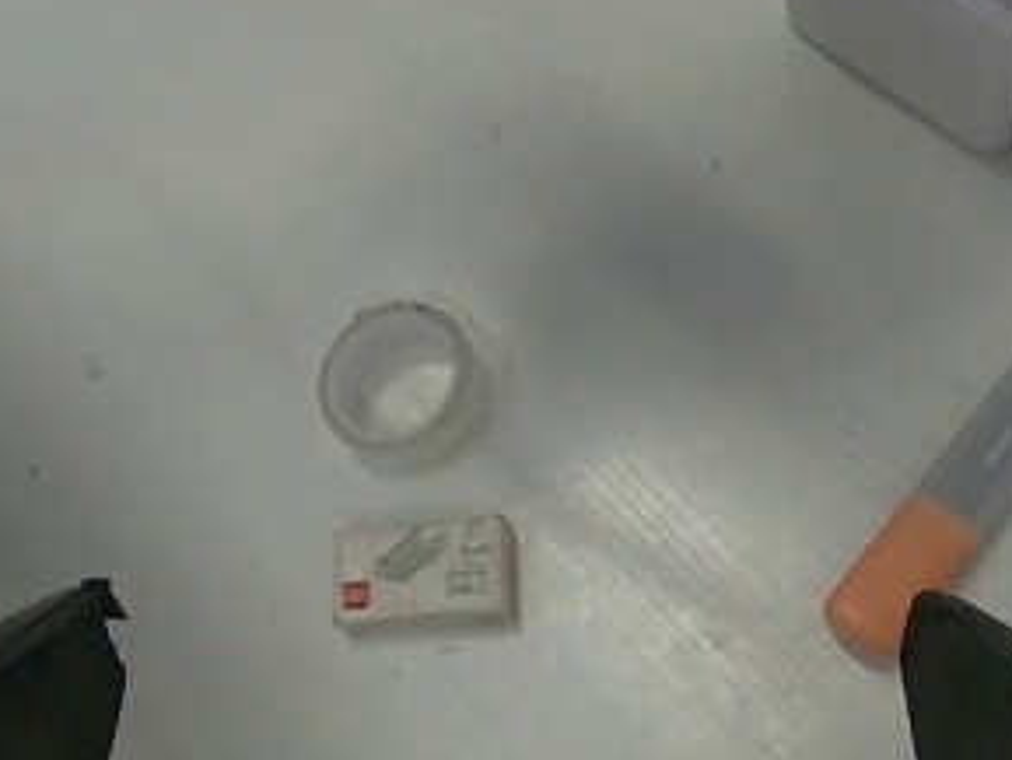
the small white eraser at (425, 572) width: 2.9cm
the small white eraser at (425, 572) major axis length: 5.6cm
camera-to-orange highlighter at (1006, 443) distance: 39.9cm
